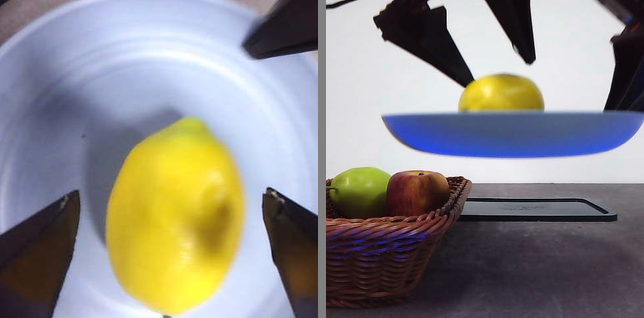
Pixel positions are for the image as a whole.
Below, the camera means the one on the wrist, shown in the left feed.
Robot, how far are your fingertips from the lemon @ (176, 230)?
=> 2.4 centimetres
